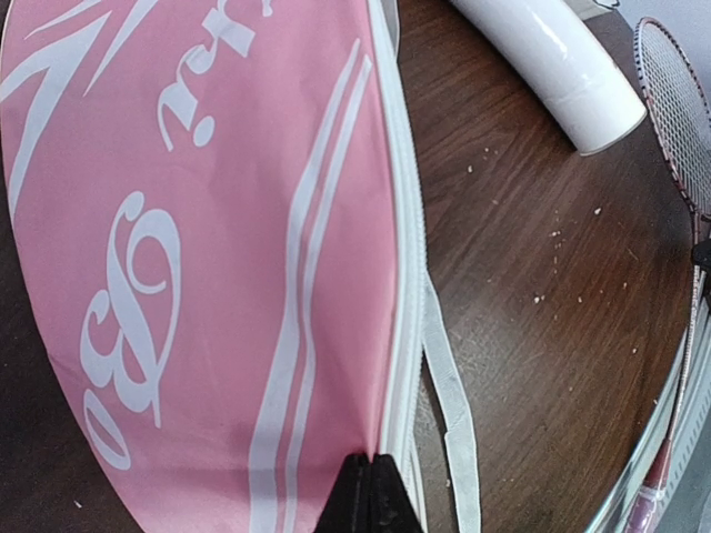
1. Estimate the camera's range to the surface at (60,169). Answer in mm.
Roughly 131 mm.
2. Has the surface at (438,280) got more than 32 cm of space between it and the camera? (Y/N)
N
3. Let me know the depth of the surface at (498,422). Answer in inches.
Approximately 7.8 in.
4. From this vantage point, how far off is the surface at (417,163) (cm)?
Close to 20.1 cm.
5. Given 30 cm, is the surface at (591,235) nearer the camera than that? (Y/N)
Y
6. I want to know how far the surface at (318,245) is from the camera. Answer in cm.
About 15.5 cm.
